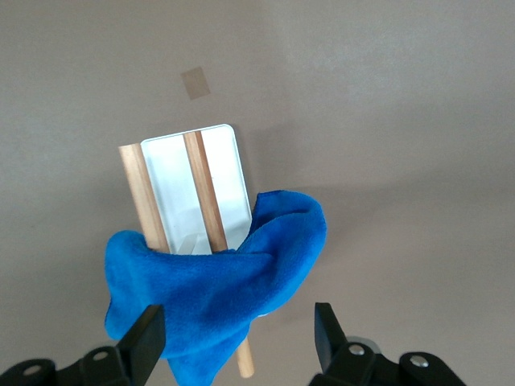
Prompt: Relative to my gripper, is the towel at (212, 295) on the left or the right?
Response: Looks like left.

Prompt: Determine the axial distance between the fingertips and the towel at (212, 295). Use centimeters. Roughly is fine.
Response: 7 cm in the pointing direction.

